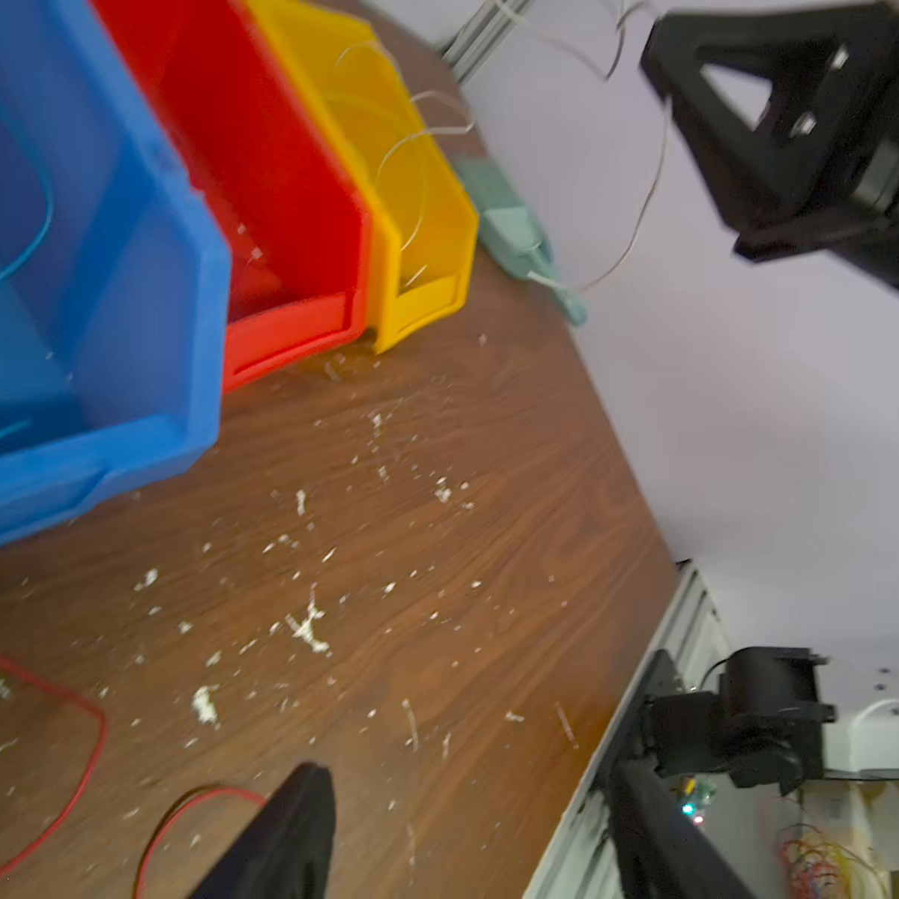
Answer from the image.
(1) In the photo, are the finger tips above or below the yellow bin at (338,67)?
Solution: below
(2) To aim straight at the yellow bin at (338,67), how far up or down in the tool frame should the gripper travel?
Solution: 17.7 cm up
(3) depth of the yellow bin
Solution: 35.7 cm
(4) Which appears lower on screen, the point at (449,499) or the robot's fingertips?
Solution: the robot's fingertips
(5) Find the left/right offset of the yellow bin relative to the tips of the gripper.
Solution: 9.1 cm to the left
